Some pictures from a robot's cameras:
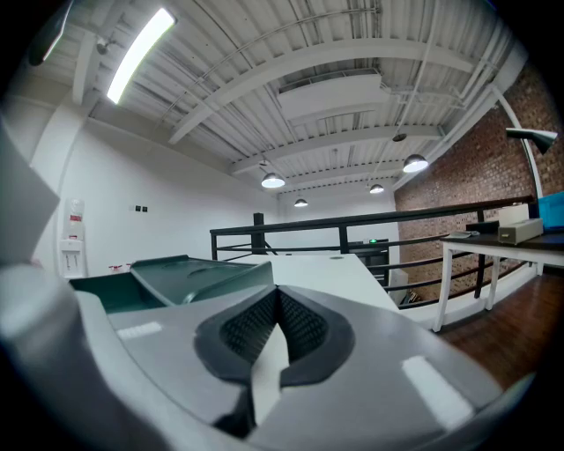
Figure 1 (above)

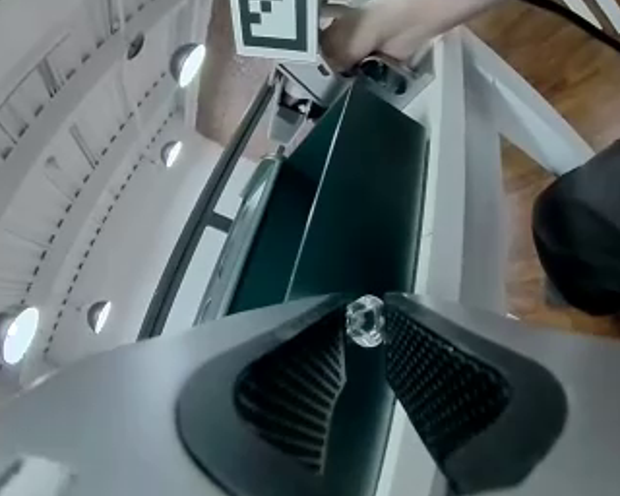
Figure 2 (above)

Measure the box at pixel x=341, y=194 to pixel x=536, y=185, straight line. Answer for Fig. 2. ~3 feet
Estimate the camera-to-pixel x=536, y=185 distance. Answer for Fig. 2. Pixel x=536, y=185 sits about 3 feet away.
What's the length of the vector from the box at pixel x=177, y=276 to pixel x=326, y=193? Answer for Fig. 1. approx 17 feet
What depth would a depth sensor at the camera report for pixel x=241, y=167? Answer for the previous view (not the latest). I'd say 10 feet.
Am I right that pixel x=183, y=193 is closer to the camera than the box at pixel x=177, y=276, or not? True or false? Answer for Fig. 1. False.
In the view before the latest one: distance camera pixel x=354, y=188 It's 15 feet away.
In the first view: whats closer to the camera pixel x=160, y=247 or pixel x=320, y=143 Pixel x=160, y=247.
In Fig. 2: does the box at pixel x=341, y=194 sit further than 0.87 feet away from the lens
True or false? False.
